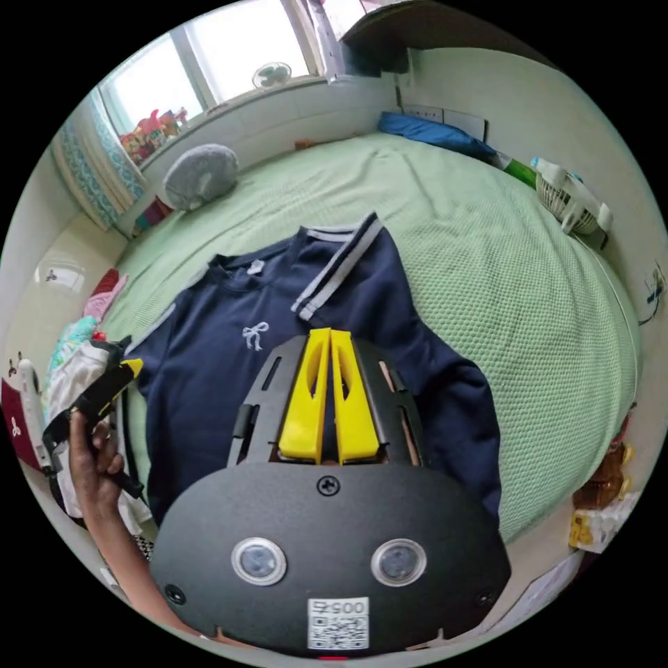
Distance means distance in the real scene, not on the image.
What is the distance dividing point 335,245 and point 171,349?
342mm

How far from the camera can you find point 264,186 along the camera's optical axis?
1.891ft

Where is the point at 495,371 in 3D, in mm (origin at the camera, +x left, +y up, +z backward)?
(-174, -35, -167)

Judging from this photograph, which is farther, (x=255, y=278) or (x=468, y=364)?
(x=255, y=278)

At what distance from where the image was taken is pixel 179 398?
9.57 inches

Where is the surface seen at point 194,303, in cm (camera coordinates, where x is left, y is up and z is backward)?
(26.8, 6.8, -30.8)

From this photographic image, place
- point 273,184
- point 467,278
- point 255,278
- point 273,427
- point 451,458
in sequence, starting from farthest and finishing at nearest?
point 273,184 > point 255,278 > point 467,278 > point 451,458 > point 273,427

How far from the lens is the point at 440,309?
0.676ft

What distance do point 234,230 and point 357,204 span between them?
326 millimetres

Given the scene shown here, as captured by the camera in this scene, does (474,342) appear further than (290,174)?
No

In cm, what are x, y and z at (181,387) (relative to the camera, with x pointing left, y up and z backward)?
(25.0, -8.0, -25.0)

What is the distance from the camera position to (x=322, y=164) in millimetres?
548

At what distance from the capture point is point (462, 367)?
15.0 centimetres

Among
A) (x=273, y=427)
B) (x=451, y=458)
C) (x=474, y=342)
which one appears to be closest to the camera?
(x=273, y=427)

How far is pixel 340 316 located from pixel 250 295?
16.1 centimetres

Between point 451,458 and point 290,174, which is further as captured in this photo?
point 290,174

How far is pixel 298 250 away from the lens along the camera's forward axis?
295 millimetres

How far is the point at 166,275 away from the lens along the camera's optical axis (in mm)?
428

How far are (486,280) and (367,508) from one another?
0.288 m

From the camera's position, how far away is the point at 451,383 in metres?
0.155

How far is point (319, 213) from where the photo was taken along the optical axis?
0.350 meters

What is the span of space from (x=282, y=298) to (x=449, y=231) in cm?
29.3

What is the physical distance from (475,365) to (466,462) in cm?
8.7
